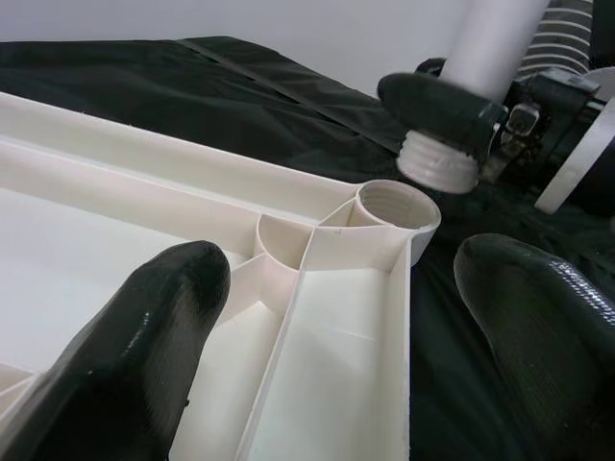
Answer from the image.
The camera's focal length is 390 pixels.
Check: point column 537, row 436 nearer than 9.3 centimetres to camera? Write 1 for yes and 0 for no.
1
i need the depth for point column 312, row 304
~18 centimetres
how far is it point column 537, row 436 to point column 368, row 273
~13 centimetres
